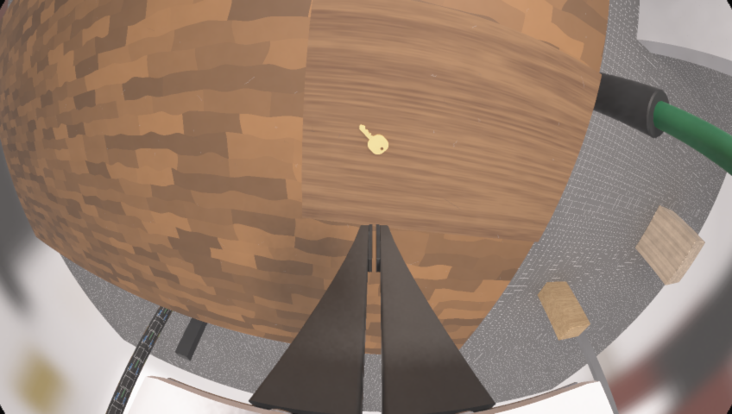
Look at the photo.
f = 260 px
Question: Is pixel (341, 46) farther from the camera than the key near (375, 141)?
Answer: no

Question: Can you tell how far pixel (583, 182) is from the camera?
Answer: 110.1cm

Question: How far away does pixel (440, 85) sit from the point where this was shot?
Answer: 26.1cm

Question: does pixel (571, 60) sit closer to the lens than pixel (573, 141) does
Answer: yes

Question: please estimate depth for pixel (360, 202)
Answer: 34.5cm

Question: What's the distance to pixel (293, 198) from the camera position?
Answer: 34.6cm

